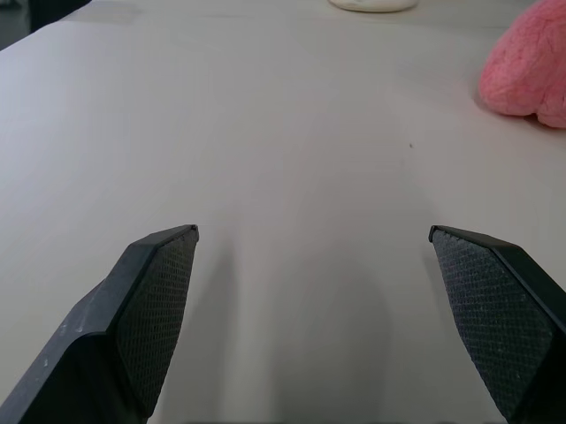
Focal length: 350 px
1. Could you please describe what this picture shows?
A mostly empty pale tabletop is seen between two dark gripper fingers, with part of a fuzzy pink object at the upper right, part of a white object at the top edge and something dark in the upper left corner.
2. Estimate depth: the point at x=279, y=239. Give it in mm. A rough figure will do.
130 mm
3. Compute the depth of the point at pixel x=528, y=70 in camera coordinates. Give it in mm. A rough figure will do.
173 mm
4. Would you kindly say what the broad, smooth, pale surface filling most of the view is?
A tabletop
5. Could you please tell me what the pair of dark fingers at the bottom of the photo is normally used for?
They are used for grasping and holding objects.
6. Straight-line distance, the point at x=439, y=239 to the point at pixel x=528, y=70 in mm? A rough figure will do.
135 mm
